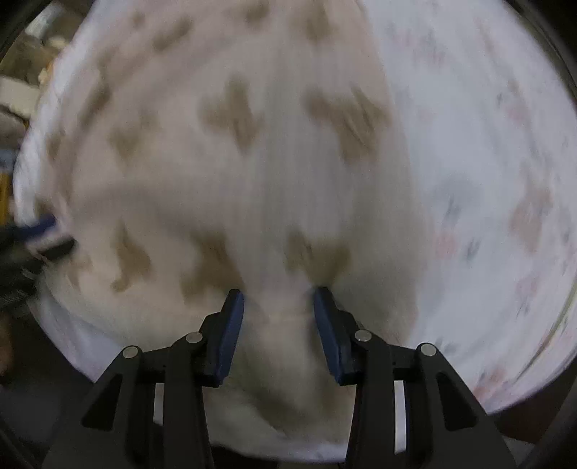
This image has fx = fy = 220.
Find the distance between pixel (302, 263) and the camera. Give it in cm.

Roughly 11.3 cm from the viewpoint.

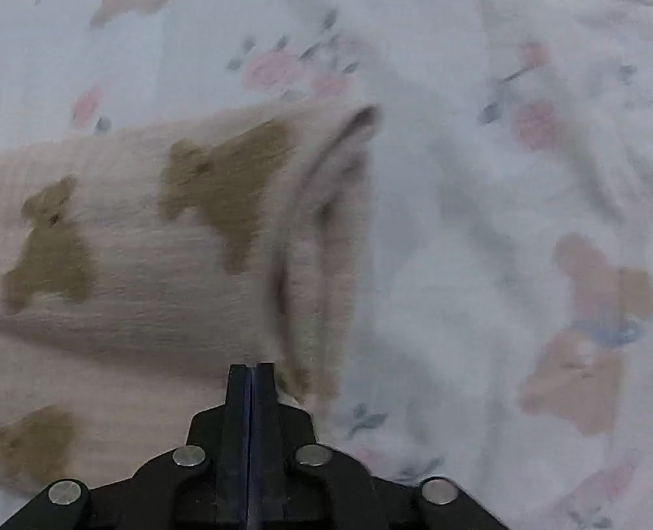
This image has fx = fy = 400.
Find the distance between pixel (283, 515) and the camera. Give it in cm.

Roughly 6.4 cm from the viewpoint.

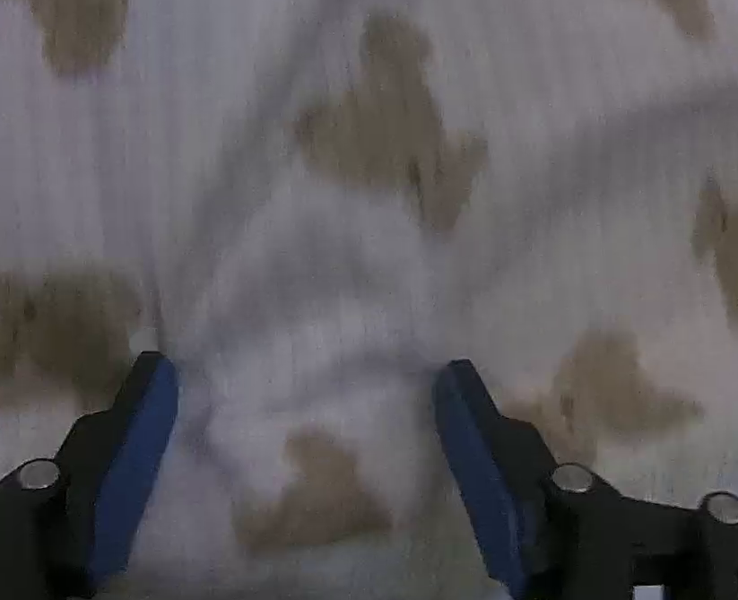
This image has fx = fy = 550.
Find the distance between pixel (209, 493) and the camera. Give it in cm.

Roughly 12.3 cm from the viewpoint.

